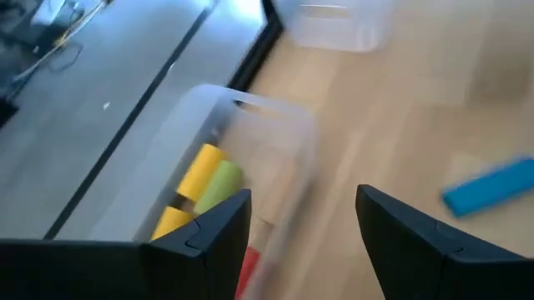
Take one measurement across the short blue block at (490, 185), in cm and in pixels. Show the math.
Real size ≈ 2.5 cm
Opposite edges: (486, 174), (498, 203)
Size in the image = √((498 - 486)² + (203 - 174)²) = 31 px
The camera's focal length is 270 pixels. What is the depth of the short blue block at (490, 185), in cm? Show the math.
Distance from the camera = focal length · real size / size in the image = 270 · 2.5 / 31 = 21.8 cm
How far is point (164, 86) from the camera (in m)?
1.709
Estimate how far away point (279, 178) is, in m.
0.265
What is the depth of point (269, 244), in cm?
23.4
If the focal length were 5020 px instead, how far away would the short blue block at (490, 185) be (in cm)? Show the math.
Distance from the camera = focal length · real size / size in the image = 5020 · 2.5 / 31 = 404.8 cm
